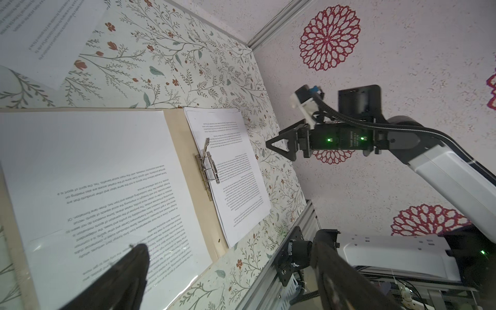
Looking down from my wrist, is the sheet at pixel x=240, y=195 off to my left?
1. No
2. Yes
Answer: 1
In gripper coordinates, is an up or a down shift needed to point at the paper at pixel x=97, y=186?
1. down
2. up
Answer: 1
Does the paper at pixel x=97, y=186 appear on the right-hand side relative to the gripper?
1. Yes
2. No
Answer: 2
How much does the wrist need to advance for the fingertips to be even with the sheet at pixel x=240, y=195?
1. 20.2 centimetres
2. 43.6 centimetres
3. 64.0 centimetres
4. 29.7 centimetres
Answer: 4
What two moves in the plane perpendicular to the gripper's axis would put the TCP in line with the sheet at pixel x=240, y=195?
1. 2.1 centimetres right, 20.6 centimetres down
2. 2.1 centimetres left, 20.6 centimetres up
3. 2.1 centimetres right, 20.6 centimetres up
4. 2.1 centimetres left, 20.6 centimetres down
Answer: 1
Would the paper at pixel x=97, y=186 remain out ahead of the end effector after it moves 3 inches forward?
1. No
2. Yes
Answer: 2
